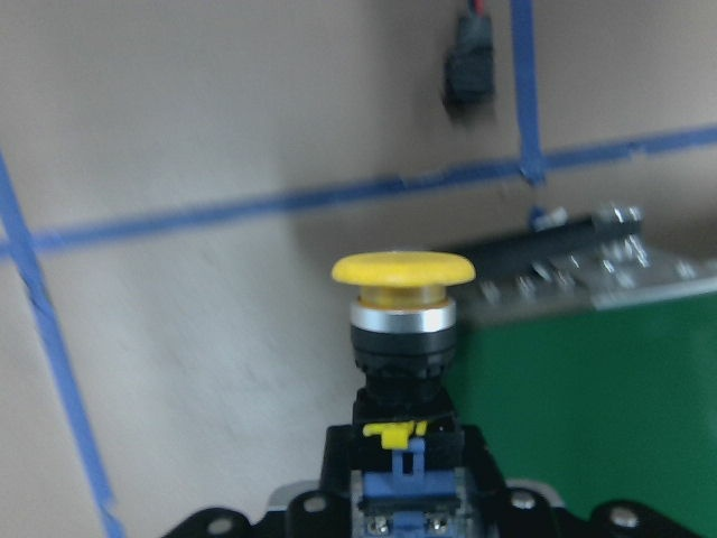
whether point (5, 433) is farther from the viewer than the yellow button near (403, 321)
Write 1 for yes and 0 for no. Answer: 1
Is it the case that point (136, 420) lies farther from the camera than point (671, 64)? Write 1 for yes and 0 for no. Answer: 1
From where this photo was taken, how far away is point (167, 503)? In millimetres, please. Number only. Answer: 295
At what distance from the camera does point (89, 30) appear? In millimetres, please. Number only. Answer: 217
How far is point (497, 229) from me, looking through this camera? In millimetres, please. Number only. Answer: 257
What's the distance from my viewpoint to point (257, 204)? In millimetres, please. Number only. Answer: 246
how far is it the yellow button near (403, 321) to point (136, 420)
In millimetres, please. Number only. Answer: 206
